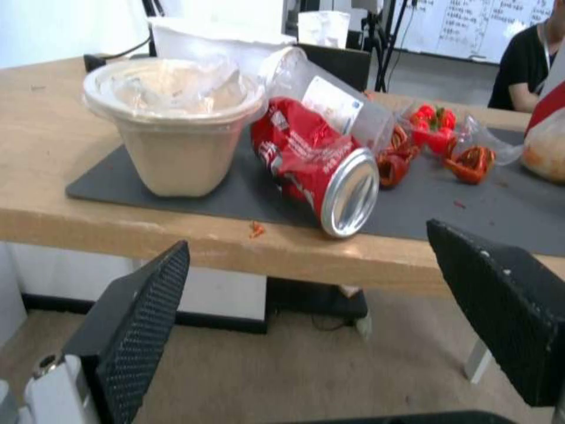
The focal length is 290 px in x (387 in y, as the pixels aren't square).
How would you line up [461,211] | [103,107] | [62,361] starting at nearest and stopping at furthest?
[62,361] → [103,107] → [461,211]

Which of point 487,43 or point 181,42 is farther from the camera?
point 487,43

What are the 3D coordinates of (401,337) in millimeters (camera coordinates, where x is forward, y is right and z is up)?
(1225, 517, -394)

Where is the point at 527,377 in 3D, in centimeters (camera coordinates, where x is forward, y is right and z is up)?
(7.2, 6.3, -3.1)

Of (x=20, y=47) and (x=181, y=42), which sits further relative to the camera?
(x=20, y=47)

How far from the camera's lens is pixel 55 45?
2.524ft

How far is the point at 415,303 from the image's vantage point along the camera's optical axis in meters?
1.387

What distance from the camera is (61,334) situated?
112.0cm

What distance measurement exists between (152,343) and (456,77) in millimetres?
3322

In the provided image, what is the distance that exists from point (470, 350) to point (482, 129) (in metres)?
1.117

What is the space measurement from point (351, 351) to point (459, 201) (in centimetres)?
95.5

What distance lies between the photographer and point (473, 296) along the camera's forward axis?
9.1 centimetres

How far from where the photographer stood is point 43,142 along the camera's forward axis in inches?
12.19

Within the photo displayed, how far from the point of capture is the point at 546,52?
1.791 metres

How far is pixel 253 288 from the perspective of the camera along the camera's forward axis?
112.0cm

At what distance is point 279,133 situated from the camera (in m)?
0.263

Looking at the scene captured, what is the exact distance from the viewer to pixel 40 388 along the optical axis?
0.060 metres

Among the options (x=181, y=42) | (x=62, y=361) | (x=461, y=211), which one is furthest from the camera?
(x=181, y=42)

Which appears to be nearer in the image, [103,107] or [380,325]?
[103,107]

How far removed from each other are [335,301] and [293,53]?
1048 millimetres

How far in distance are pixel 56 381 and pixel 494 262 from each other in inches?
4.45

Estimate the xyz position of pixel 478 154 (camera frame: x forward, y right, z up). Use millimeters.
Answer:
(349, 243, 56)

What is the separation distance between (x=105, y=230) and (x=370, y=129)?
0.242 meters
